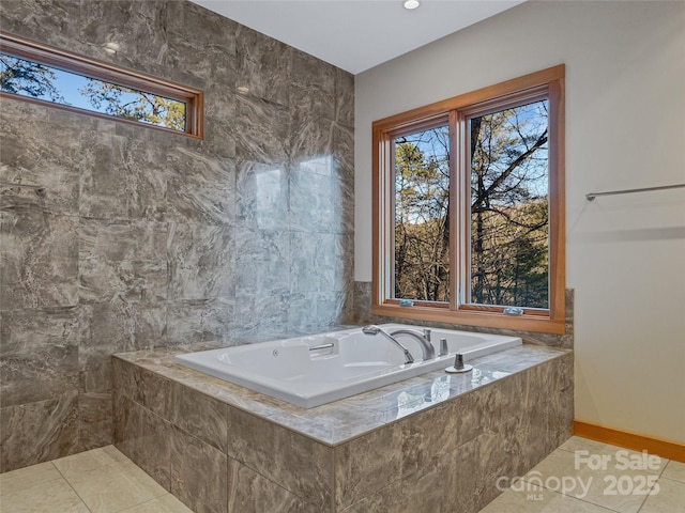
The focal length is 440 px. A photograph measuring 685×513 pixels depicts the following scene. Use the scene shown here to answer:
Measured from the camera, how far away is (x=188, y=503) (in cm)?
177

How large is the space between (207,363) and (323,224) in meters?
1.80

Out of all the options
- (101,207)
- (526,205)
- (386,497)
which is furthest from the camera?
(526,205)

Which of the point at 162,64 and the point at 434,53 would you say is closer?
the point at 162,64

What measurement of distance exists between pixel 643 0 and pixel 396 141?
180 centimetres

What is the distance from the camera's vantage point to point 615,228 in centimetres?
240

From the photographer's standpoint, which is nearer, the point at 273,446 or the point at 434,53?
the point at 273,446

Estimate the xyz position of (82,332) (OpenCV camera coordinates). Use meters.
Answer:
(-1.37, 0.40, 2.34)

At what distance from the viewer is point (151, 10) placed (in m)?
2.60

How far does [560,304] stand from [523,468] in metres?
1.00

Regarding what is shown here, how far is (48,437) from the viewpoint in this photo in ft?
7.29

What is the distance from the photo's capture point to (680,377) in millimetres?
2193

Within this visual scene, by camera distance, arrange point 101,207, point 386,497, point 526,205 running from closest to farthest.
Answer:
point 386,497
point 101,207
point 526,205

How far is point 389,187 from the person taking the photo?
3.69m

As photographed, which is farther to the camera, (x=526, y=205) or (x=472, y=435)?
(x=526, y=205)

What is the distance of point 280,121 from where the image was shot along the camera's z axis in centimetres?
328

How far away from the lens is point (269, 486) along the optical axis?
4.58 feet

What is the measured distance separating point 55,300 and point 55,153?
75 centimetres

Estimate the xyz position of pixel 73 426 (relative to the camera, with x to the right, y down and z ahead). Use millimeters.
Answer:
(-1405, 891, 2305)

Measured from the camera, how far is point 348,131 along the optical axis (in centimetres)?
380

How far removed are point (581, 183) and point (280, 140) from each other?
2.03m

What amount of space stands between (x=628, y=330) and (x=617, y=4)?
1.78 m

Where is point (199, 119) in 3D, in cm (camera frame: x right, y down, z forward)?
(-91, -88, 282)
